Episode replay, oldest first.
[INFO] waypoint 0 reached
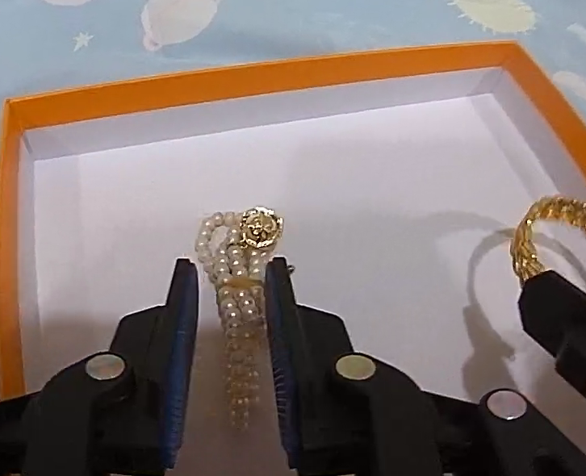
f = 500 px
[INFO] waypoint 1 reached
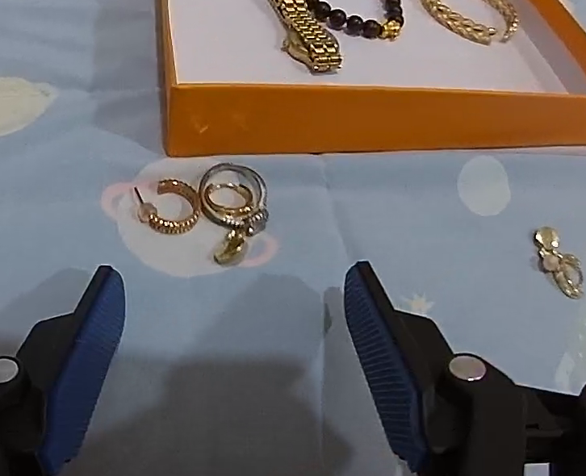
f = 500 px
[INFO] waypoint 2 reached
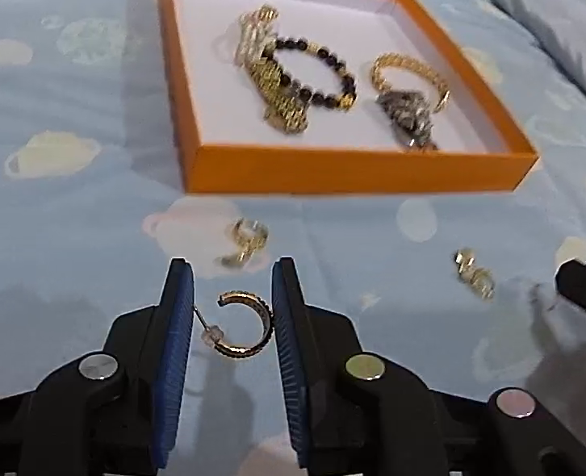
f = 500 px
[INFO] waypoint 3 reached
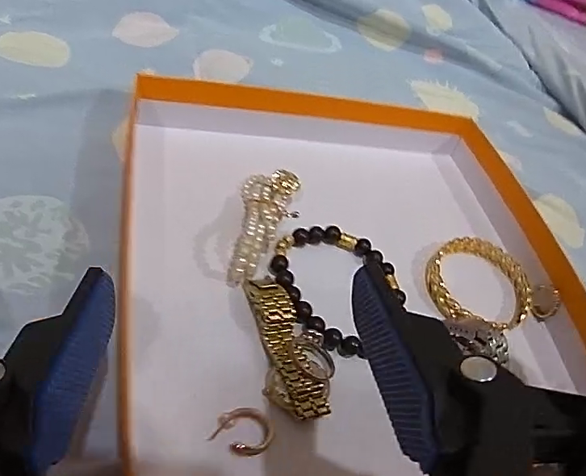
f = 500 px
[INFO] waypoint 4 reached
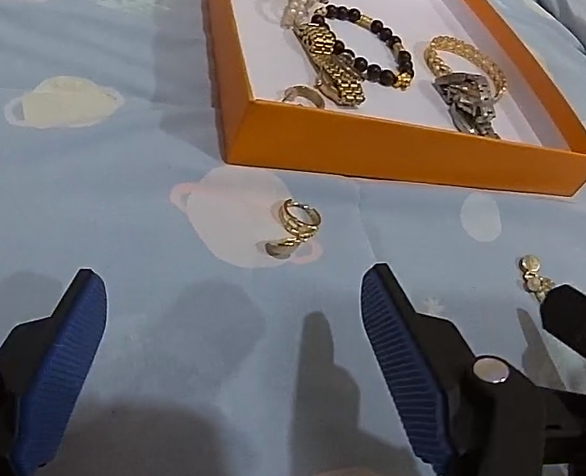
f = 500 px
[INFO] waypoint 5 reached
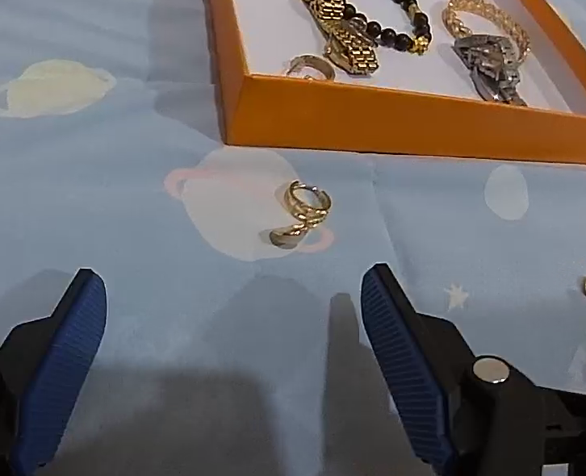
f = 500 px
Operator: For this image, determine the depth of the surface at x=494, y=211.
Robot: 18.4 centimeters
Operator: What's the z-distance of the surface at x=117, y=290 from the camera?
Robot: 12.6 centimeters
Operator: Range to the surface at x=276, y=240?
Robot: 15.0 centimeters
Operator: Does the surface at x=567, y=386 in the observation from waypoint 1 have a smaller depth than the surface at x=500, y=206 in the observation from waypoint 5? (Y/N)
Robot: Y
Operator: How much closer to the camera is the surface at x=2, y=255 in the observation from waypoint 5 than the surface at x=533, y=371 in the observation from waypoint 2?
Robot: 9.7 centimeters
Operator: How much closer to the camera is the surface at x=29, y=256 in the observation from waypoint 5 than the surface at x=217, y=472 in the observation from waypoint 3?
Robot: 2.7 centimeters
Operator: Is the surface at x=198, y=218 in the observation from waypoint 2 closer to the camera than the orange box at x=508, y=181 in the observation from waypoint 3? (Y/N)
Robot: Y
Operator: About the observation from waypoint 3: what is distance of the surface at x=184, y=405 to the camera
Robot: 16.0 centimeters
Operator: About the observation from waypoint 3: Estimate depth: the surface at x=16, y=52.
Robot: 25.0 centimeters
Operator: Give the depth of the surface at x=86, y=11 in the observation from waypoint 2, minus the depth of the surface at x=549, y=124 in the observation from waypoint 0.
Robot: 8.3 centimeters
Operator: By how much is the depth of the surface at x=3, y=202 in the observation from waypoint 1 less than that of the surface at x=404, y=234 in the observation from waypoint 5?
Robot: 3.5 centimeters
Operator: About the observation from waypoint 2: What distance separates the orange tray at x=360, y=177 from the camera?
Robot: 23.5 centimeters
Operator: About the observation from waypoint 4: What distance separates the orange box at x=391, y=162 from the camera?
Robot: 19.4 centimeters
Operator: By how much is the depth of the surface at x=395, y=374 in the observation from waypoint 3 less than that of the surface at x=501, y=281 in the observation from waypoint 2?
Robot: 14.8 centimeters
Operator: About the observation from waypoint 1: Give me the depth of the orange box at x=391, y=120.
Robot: 15.9 centimeters
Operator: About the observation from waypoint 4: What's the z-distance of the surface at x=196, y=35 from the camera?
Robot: 21.4 centimeters
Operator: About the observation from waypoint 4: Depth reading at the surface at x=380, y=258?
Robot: 18.0 centimeters
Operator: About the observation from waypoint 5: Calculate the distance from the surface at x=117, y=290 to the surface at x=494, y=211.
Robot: 13.9 centimeters
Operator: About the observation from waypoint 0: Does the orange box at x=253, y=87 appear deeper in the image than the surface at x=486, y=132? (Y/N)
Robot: N
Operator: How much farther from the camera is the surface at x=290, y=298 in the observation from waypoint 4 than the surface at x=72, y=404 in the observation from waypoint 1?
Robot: 7.8 centimeters
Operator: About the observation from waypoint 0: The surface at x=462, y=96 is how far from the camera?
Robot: 20.6 centimeters
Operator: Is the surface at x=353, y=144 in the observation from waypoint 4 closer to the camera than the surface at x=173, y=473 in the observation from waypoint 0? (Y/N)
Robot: N
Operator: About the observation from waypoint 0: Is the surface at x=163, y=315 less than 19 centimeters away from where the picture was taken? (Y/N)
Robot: Y
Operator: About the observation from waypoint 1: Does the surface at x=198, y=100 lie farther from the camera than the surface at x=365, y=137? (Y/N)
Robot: N
